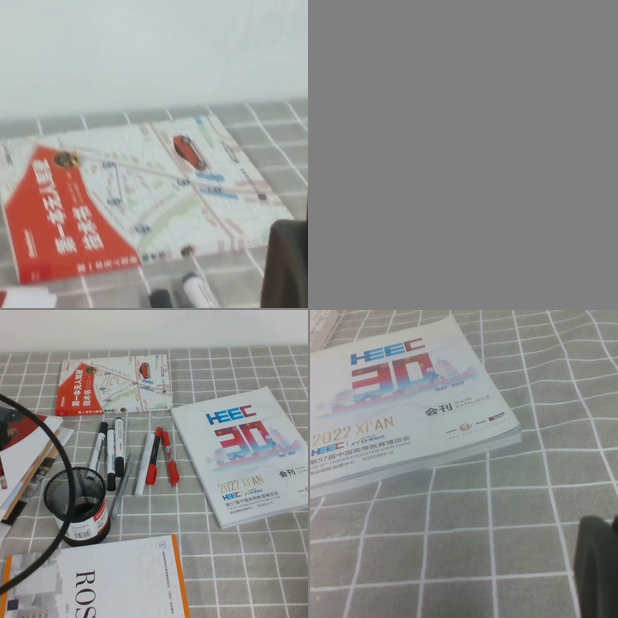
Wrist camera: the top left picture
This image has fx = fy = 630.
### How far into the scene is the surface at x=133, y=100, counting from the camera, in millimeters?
about 709 mm

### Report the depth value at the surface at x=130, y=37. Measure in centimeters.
about 66 cm

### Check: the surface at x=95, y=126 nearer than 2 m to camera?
yes

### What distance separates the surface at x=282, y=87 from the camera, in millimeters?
about 761 mm

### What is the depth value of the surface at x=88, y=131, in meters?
about 0.65 m

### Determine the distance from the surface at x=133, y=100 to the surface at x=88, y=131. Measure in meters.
about 0.09 m

